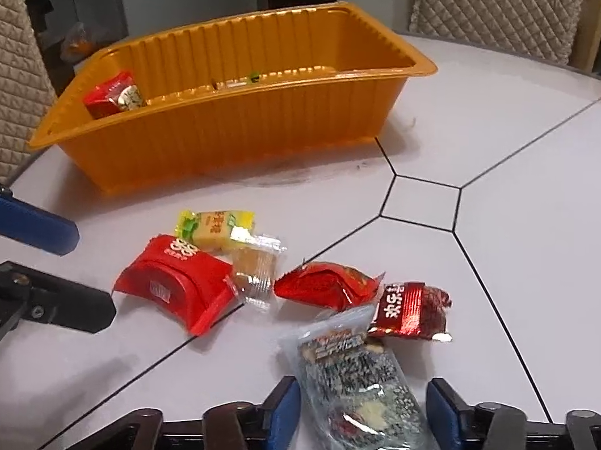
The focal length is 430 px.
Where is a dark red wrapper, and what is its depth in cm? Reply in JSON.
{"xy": [410, 310], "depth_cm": 17.8}
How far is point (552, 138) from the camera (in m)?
0.332
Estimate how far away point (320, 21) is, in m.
0.370
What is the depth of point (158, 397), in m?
0.173
